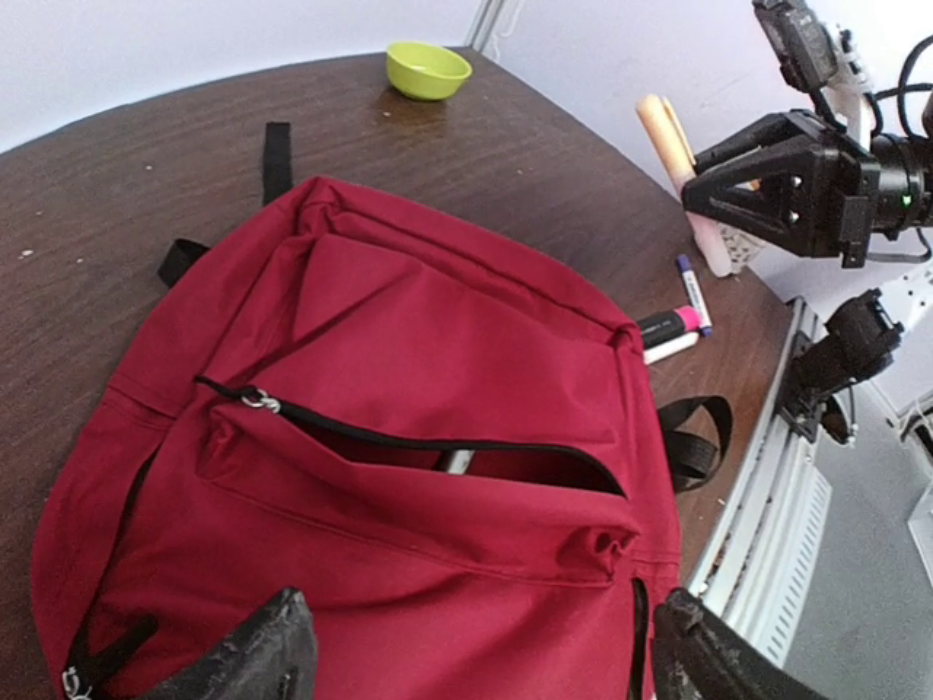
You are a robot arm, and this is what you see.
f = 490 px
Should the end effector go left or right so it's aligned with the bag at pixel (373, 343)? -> Looks like left.
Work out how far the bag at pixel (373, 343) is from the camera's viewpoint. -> The bag at pixel (373, 343) sits about 10.6 inches away.
